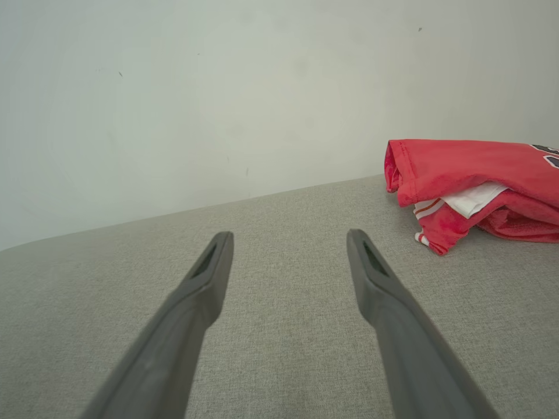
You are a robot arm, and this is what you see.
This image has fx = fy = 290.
In the real scene, point x=187, y=145 and point x=165, y=318 are separated by 0.633 m, point to point.
The range from the camera to the garment at pixel x=509, y=186 is 0.237 m.
In camera coordinates, point x=504, y=283 has a depth of 0.220 m.
The camera is separated from point x=236, y=110 by 0.619 m.
